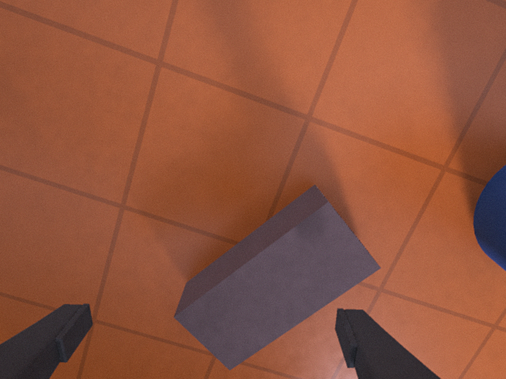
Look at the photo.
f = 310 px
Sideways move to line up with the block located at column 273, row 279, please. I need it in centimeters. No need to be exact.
Estimate: 2 centimeters to the right.
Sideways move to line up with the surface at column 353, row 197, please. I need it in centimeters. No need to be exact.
Estimate: 5 centimeters to the right.
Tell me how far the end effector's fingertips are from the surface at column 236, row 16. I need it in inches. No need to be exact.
It measures 4 inches.
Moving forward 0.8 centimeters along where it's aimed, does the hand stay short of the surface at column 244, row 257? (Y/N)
Y
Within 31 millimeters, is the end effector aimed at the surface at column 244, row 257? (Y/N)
Y
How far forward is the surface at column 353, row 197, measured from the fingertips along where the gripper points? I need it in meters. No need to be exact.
Around 0.04 meters forward.
